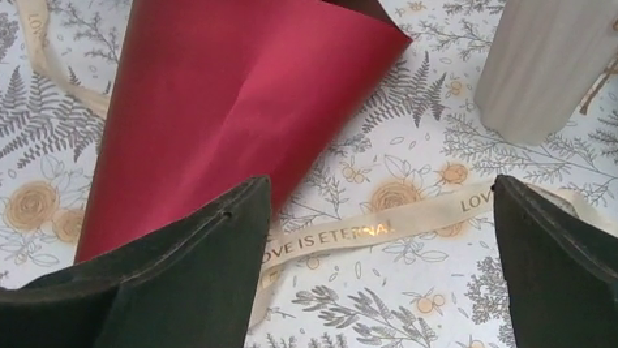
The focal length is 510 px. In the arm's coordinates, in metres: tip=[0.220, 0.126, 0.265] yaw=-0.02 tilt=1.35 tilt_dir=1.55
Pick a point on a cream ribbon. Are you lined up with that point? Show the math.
Cream ribbon: pixel (443, 211)
Where the gripper would land, going straight down: (381, 304)
Offset right in the image ~ 0.050 m
Offset up in the image ~ 0.070 m
Image right, in the arm's axes = (cos(yaw), sin(yaw)) = (cos(-0.02), sin(-0.02)) = (1.000, -0.020)
Image up, in the arm's axes = (-sin(yaw), cos(yaw)) = (0.020, 1.000)
Move = offset right * image right + offset up * image up = 0.050 * (1.000, -0.020) + 0.070 * (0.020, 1.000) = (0.051, 0.069) m
New position = tip + move = (0.220, 0.126) + (0.051, 0.069) = (0.271, 0.195) m
Distance to move = sqrt(0.051**2 + 0.069**2) = 0.086 m
Lined up (within 0.02 m)? 0.086 >= 0.02, so no
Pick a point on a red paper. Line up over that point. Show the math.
Red paper: pixel (241, 78)
Where the gripper would land, going straight down: (381, 304)
Offset right in the image ~ -0.095 m
Offset up in the image ~ 0.130 m
Image right, in the arm's axes = (cos(yaw), sin(yaw)) = (cos(-0.02), sin(-0.02)) = (1.000, -0.020)
Image up, in the arm's axes = (-sin(yaw), cos(yaw)) = (0.020, 1.000)
Move = offset right * image right + offset up * image up = -0.095 * (1.000, -0.020) + 0.130 * (0.020, 1.000) = (-0.092, 0.132) m
New position = tip + move = (0.220, 0.126) + (-0.092, 0.132) = (0.128, 0.258) m
Distance to move = sqrt((-0.092)**2 + 0.132**2) = 0.161 m
Lined up before moving (within 0.02 m)? 0.161 >= 0.02, so no
